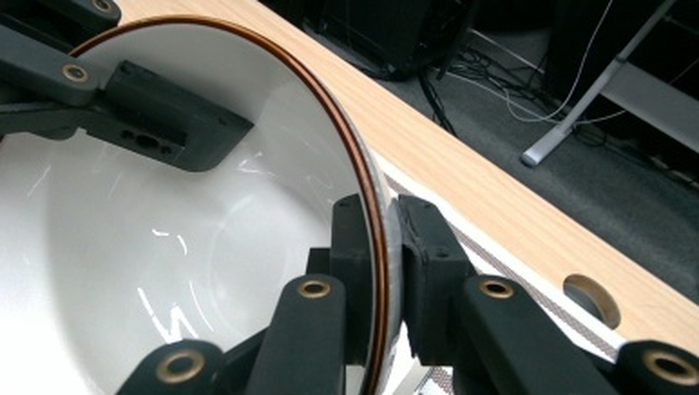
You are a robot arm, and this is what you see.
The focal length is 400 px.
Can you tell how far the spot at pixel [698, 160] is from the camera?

176.3 cm.

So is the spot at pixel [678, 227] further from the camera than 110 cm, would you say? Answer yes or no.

yes

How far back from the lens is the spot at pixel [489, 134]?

Somewhere near 166.8 cm.

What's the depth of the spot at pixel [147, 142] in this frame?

Depth: 9.2 cm.

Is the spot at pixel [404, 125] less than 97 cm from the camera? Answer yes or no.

yes

